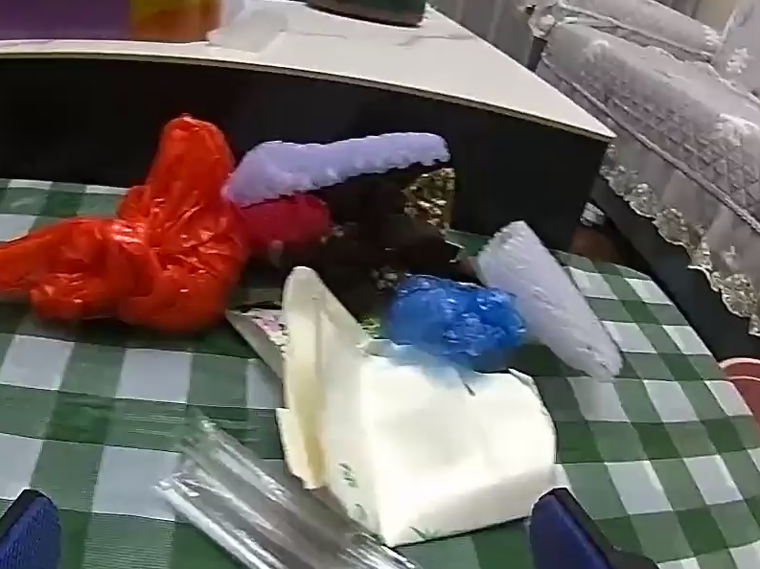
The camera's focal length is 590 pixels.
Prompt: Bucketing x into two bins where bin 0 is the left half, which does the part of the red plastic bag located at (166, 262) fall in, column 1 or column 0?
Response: Column 0

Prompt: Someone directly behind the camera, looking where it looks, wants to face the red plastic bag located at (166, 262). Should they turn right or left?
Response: Left

